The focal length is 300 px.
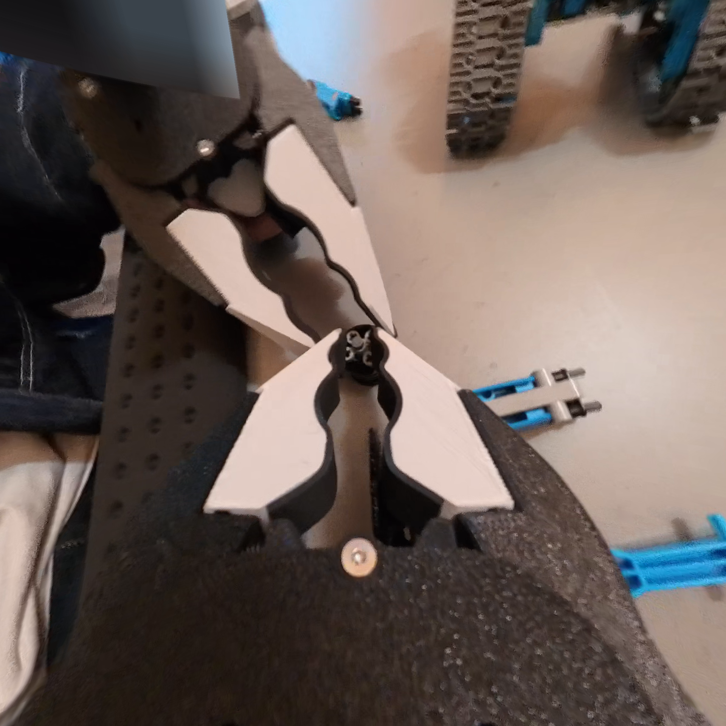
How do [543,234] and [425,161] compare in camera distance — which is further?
[425,161]

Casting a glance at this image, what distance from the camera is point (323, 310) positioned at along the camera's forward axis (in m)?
0.203

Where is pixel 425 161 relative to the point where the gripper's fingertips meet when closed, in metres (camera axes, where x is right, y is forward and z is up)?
(0.047, 0.071, 0.133)

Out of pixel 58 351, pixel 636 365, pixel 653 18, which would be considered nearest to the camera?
pixel 636 365

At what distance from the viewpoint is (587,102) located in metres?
0.205

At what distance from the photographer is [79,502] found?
269 mm

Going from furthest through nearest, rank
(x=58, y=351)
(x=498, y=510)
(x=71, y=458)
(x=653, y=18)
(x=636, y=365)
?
(x=58, y=351)
(x=71, y=458)
(x=653, y=18)
(x=636, y=365)
(x=498, y=510)

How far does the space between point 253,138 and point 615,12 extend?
20.6 cm

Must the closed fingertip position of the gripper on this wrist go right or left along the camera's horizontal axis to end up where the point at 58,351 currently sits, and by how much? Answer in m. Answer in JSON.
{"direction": "left", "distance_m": 0.293}

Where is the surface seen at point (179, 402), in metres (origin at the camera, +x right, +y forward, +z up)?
(-0.110, 0.183, -0.024)

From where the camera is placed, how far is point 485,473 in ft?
0.229

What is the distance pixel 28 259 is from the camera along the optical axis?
0.284 metres

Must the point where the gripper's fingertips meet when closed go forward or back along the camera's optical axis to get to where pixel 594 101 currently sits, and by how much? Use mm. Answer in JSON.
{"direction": "forward", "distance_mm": 51}

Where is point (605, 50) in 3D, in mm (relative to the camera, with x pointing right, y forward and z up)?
(171, 215, 220)

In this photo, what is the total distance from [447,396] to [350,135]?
25.6 cm

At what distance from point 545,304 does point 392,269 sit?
3.63 inches

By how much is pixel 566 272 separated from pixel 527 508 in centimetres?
15.8

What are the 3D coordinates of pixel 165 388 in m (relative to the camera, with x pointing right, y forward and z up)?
(-0.122, 0.189, -0.016)

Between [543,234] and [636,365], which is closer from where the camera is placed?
[636,365]

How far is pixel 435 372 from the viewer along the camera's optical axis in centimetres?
10.3

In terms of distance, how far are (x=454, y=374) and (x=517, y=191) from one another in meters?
0.130

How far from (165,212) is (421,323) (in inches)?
5.39

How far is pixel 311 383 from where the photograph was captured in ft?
0.321

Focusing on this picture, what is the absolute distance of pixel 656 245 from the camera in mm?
164

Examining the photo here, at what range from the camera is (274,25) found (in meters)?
0.339

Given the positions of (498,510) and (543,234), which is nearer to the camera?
(498,510)

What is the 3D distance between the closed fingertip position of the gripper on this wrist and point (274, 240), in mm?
133
